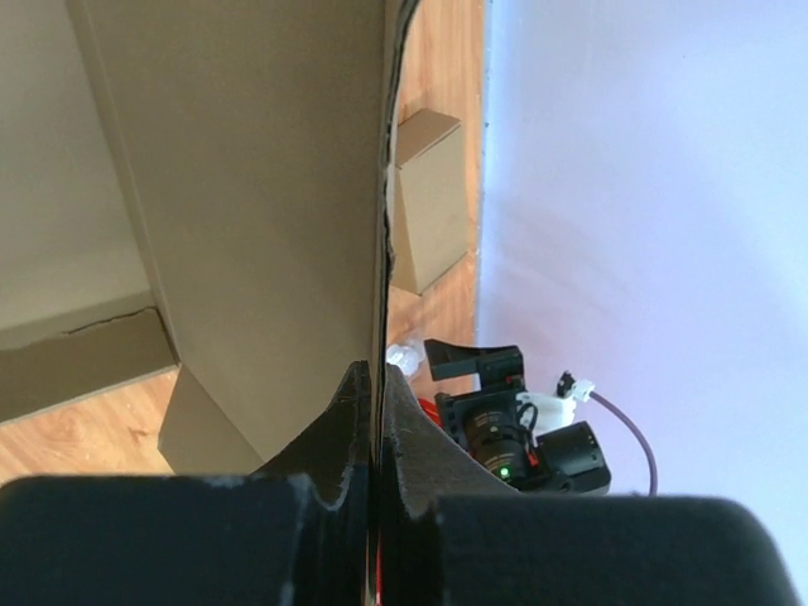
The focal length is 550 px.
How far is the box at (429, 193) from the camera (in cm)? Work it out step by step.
Real size ≈ 19.3 cm
Edge pixels: (429, 110), (429, 285)
Apparent size = 285 - 110 = 175 px
Depth = focal length * real size / apparent size = 550 * 19.3 / 175 = 60.7 cm
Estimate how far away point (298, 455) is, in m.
0.09
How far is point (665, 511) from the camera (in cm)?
3.3
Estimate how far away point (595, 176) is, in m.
0.62
